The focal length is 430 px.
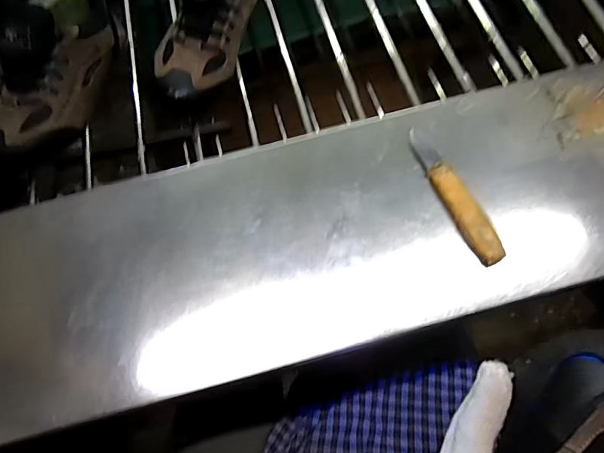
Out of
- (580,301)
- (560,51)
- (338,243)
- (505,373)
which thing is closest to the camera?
(505,373)

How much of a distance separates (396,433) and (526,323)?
0.722 meters

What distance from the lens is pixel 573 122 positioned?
0.483m

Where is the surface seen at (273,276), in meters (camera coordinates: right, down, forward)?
(-0.028, 0.049, 0.427)

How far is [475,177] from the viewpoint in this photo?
47.2 centimetres

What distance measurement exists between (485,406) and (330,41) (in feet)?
1.582

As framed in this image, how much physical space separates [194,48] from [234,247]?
253mm

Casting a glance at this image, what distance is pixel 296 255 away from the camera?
0.436 m

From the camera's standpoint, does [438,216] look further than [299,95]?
No

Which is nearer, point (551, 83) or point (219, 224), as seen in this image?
point (219, 224)

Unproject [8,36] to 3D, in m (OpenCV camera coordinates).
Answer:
(-0.327, -0.212, 0.454)

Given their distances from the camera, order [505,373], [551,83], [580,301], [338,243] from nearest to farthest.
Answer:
[505,373]
[338,243]
[551,83]
[580,301]

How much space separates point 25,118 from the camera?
0.478m

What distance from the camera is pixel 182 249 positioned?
438 mm

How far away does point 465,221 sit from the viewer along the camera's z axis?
429mm

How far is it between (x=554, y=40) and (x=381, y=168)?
32.6 cm

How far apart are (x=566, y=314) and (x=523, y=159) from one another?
30.51 inches

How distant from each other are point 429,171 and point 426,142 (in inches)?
1.51

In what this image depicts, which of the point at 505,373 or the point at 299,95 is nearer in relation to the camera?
the point at 505,373

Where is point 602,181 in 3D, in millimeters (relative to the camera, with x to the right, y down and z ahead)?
(314, -48, 466)

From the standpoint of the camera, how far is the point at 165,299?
0.417 meters

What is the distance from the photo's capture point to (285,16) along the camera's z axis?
104.8 cm

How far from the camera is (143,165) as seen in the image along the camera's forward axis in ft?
1.716
